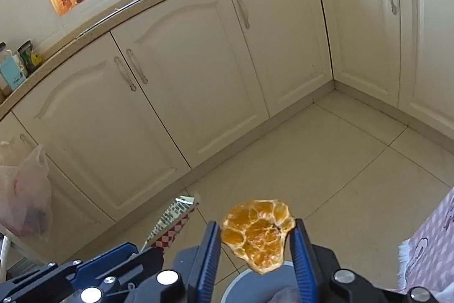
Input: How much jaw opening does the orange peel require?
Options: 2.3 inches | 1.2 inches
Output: 1.2 inches
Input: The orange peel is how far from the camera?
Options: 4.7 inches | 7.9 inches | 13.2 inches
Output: 4.7 inches
